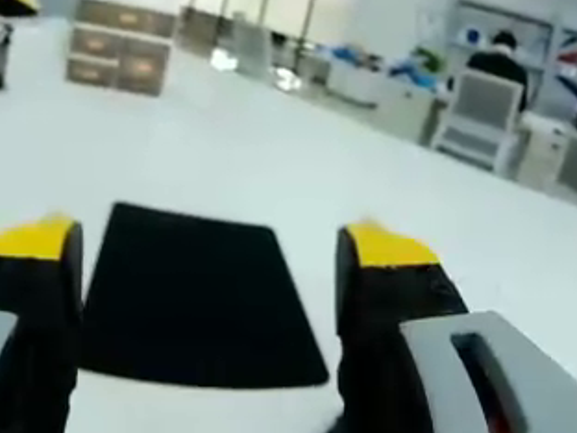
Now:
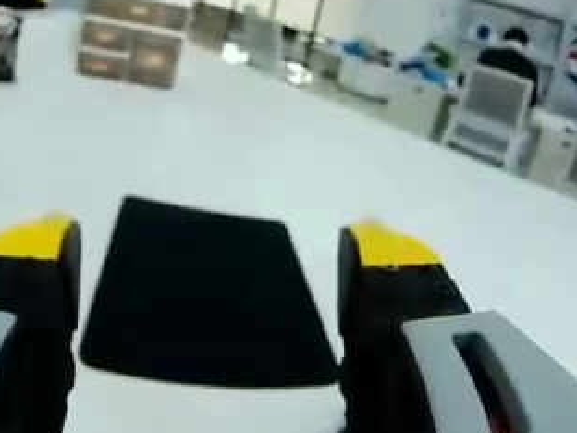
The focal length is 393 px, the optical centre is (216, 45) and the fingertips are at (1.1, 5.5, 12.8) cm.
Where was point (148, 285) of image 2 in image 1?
[140, 290]
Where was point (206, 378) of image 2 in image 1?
[199, 380]
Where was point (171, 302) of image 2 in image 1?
[162, 306]
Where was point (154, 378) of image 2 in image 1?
[148, 380]
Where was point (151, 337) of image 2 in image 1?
[143, 341]
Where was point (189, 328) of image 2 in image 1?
[180, 331]
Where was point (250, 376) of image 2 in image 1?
[242, 378]
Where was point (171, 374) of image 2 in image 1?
[164, 376]
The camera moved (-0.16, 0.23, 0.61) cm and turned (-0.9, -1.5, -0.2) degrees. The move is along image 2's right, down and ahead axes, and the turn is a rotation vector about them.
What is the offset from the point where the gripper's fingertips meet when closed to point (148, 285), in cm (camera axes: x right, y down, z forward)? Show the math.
Same point in image 1: (140, 290)
Lens distortion: too large to triangulate
Estimated depth ~ 30.1 cm
Right of the camera ~ -6.1 cm
Down from the camera ~ 21.5 cm
From the fingertips = (right, down, depth) - fingertips = (-6.1, 21.5, 30.1) - (1.1, 5.5, 12.8) = (-7.2, 16.0, 17.3) cm
Between the fingers? no
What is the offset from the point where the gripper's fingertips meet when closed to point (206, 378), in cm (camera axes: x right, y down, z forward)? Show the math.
Same point in image 1: (199, 380)
Lens distortion: too large to triangulate
Estimated depth ~ 20.9 cm
Right of the camera ~ -0.8 cm
Down from the camera ~ 24.2 cm
From the fingertips = (right, down, depth) - fingertips = (-0.8, 24.2, 20.9) - (1.1, 5.5, 12.8) = (-1.9, 18.7, 8.1) cm
Between the fingers? no
